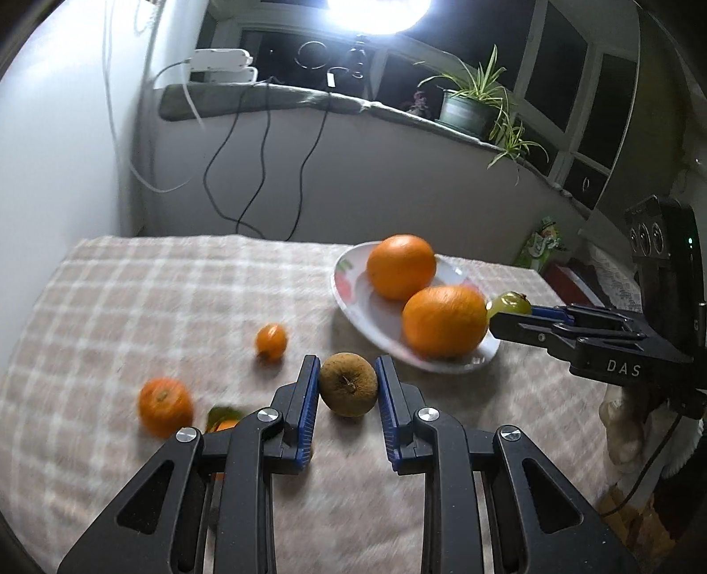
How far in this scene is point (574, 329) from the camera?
11.6 cm

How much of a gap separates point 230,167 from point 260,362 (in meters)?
0.45

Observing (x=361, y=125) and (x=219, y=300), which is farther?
(x=361, y=125)

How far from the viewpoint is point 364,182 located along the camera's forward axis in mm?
590

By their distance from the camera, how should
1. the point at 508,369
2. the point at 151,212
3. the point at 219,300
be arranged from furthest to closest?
the point at 151,212 > the point at 508,369 > the point at 219,300

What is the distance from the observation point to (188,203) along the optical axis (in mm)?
495

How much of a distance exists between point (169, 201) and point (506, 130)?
771 mm

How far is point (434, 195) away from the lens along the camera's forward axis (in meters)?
0.66

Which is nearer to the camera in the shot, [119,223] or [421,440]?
[421,440]

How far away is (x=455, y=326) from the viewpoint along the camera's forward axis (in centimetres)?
18.7

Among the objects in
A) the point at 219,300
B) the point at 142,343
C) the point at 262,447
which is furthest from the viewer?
the point at 219,300

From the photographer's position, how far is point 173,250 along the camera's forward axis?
261 millimetres

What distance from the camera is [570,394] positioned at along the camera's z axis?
232 mm

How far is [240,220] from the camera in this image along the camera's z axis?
0.55 metres

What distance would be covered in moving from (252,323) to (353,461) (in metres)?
0.14

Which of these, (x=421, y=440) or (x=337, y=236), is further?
(x=337, y=236)

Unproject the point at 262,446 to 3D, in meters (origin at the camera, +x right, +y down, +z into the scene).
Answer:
(-0.026, 0.045, 0.065)

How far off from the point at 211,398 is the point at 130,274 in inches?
6.77

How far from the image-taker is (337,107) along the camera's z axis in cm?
46.0

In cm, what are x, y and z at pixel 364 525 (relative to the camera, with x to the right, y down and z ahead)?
(0.7, 14.0, 11.5)

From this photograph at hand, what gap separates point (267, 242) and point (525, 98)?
184.2 centimetres

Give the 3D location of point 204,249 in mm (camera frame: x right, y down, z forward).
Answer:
(-169, -43, 276)

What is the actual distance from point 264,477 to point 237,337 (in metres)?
0.17
